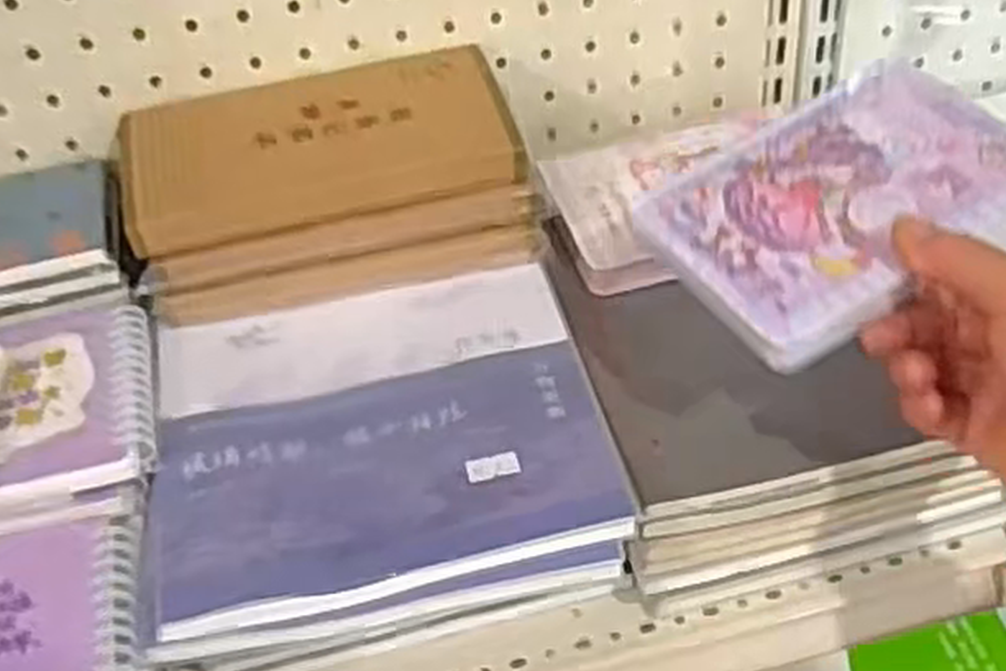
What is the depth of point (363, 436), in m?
0.493
